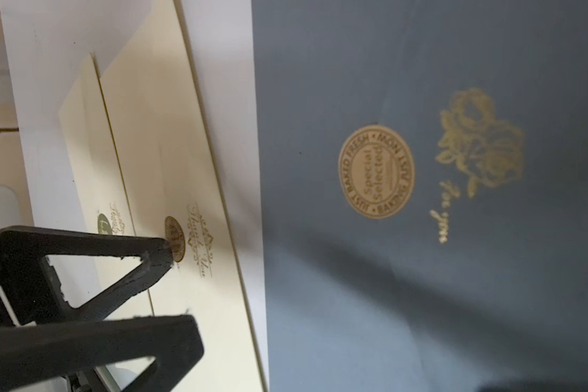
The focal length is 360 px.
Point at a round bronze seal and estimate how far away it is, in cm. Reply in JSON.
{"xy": [175, 233], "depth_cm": 20.4}
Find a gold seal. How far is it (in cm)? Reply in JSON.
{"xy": [376, 159], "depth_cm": 10.5}
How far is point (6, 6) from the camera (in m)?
0.40
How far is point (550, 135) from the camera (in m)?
0.08
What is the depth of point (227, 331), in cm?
18.2
